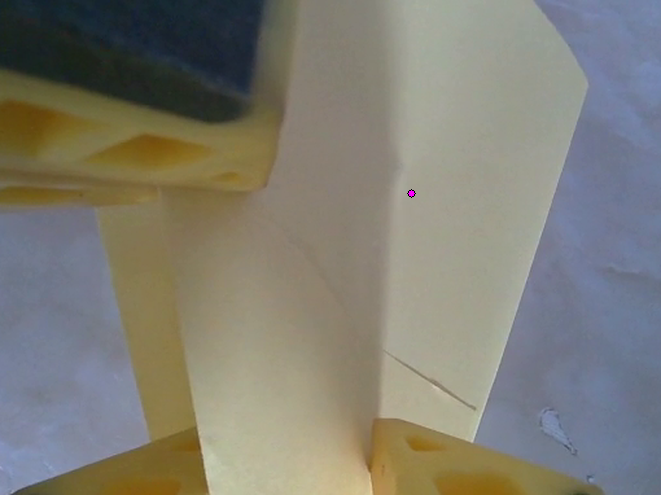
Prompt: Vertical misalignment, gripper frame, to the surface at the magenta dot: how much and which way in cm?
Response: Around 3.2 cm up, I think.

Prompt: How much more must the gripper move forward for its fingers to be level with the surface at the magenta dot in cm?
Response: Roughly 4.7 cm ahead of the tips.

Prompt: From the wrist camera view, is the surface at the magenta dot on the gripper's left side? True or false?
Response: false

